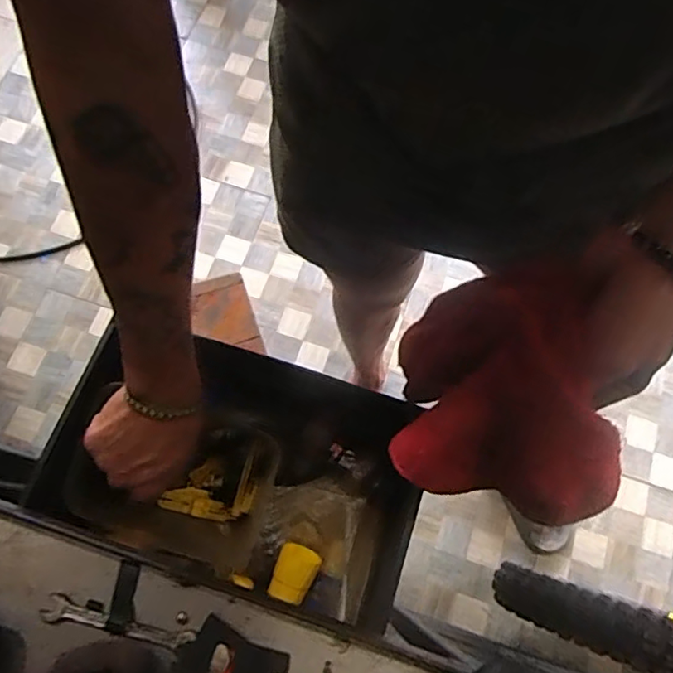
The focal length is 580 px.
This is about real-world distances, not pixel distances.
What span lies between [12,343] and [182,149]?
1.144 metres

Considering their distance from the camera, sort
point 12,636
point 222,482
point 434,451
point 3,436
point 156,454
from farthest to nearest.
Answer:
point 3,436, point 222,482, point 156,454, point 434,451, point 12,636

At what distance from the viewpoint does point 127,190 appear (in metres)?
0.337

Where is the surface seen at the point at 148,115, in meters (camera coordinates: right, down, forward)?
(-0.105, -0.124, 0.322)

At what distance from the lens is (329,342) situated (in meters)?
1.329

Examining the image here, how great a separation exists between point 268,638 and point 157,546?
242 mm

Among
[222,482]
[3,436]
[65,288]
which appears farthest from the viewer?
[65,288]

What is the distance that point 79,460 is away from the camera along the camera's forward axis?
0.519m

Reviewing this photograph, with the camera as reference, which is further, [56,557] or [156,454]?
[156,454]

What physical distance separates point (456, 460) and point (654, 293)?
0.548ft

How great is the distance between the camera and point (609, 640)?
2.062ft

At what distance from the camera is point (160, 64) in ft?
1.023

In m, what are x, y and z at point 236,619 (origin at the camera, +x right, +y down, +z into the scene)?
(-0.058, 0.165, 0.336)

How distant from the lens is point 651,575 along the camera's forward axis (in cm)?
119.9

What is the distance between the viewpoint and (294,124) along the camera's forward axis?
1.517ft

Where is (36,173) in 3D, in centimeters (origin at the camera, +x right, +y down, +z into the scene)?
(-73.7, -39.9, 141.3)

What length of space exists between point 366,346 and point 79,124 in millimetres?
748

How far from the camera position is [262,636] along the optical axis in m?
0.334

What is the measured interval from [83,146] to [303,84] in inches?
6.84

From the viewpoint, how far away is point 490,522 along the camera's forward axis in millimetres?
1204

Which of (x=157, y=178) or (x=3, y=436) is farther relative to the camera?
(x=3, y=436)

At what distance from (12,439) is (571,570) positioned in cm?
119.1

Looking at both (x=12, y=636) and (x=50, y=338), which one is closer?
(x=12, y=636)
